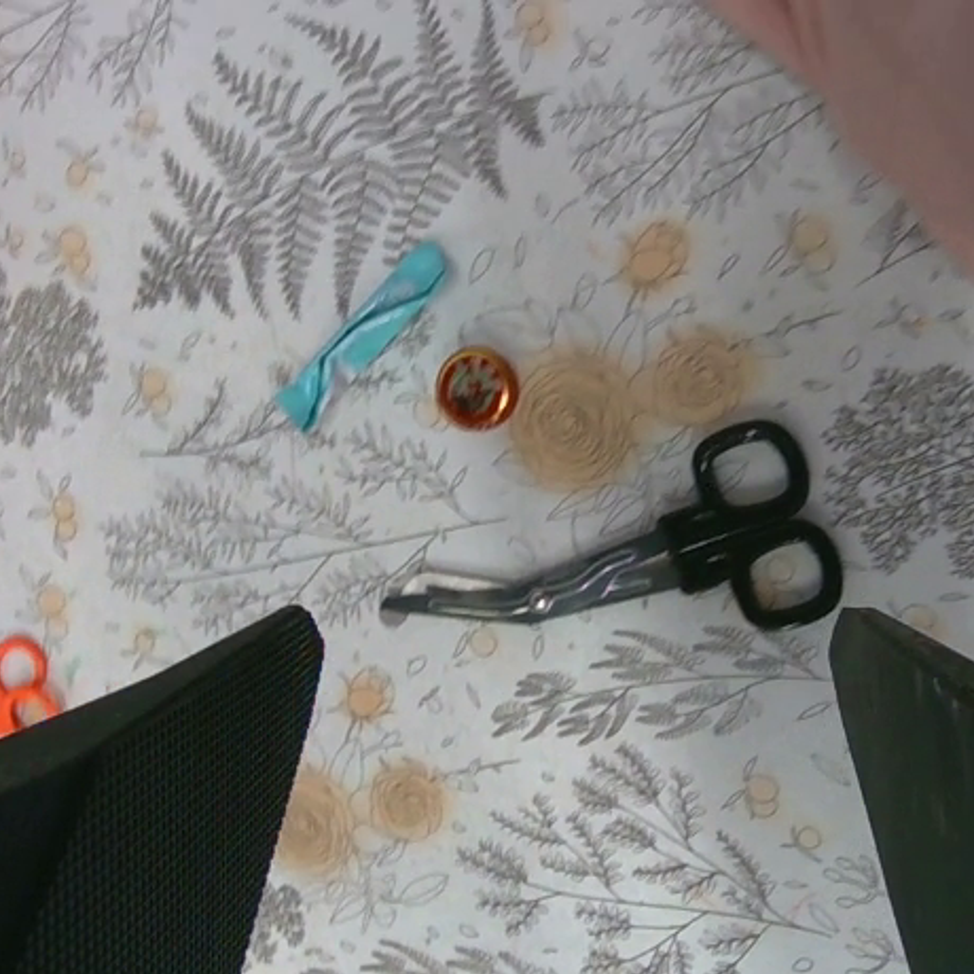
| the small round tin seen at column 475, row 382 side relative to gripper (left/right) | Left. |
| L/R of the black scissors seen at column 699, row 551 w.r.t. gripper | Right. |
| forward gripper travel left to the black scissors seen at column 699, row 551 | 8.7 centimetres. |
